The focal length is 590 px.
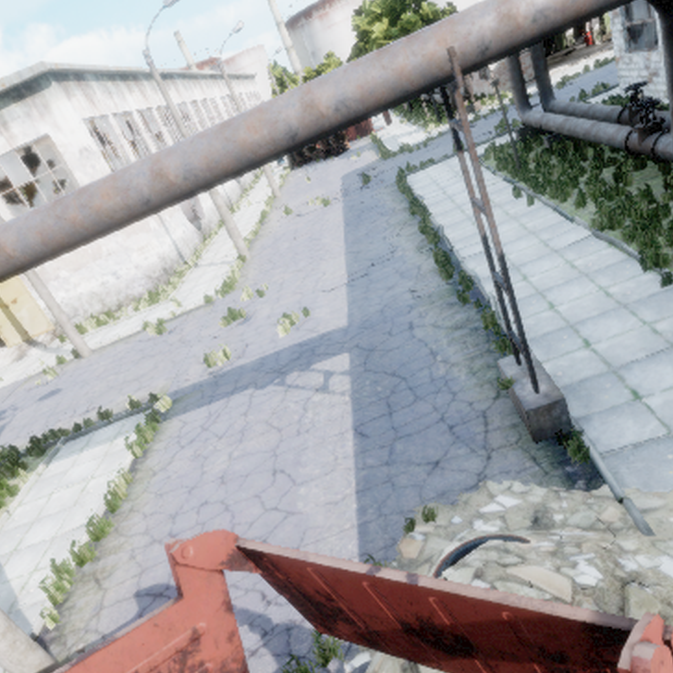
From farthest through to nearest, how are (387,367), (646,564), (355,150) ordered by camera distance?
(355,150), (387,367), (646,564)

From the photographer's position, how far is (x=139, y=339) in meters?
23.7

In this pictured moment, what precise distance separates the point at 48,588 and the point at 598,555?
8.76 m

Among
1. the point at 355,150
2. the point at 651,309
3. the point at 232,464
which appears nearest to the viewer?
the point at 651,309

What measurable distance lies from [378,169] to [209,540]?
117 feet

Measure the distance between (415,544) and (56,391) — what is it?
60.4 feet

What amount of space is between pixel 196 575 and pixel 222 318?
16700 millimetres

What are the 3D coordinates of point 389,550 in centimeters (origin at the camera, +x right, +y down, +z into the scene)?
(71, 289, 761)

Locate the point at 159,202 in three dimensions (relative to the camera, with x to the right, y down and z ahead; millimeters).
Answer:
(-2048, -1500, 7368)

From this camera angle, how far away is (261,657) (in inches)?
267

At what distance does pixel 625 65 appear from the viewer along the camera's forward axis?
84.7 feet

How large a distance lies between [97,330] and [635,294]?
78.9 ft

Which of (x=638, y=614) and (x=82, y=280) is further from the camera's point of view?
(x=82, y=280)

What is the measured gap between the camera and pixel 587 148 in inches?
843

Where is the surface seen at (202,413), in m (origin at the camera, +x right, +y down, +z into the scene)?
(-3.27, 1.95, 14.55)

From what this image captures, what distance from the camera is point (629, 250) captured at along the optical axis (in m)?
12.8

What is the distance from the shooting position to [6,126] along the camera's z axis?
27973 millimetres

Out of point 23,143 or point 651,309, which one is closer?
point 651,309

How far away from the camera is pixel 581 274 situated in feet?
42.5

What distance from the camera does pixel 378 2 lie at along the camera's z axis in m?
53.6

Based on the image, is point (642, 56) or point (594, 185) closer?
point (594, 185)

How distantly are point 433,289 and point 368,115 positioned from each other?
29.6 ft

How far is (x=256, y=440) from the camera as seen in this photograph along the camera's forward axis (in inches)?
475
